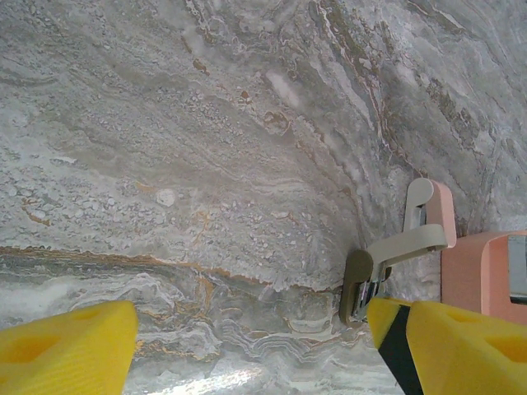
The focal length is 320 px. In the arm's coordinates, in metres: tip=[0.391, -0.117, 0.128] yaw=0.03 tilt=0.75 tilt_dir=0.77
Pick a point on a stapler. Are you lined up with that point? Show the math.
Stapler: at (429, 230)
Spot straight below the gripper: (161, 264)
Error right in the picture ≈ 0.165 m
Error up in the picture ≈ 0.017 m
Picture right, in the arm's axes = (cos(yaw), sin(yaw)) = (cos(0.03), sin(0.03)) = (1.000, 0.030)
Picture up, in the arm's axes = (-sin(yaw), cos(yaw)) = (-0.030, 1.000)
Move = error right * picture right + error up * picture up = 0.165 * (1.000, 0.030) + 0.017 * (-0.030, 1.000) = (0.164, 0.022) m
Target = tip + move = (0.391, -0.117) + (0.164, 0.022) = (0.555, -0.095) m
Distance to move = sqrt(0.164^2 + 0.022^2) = 0.165 m
Lined up (within 0.02 m)? 0.165 >= 0.02, so no
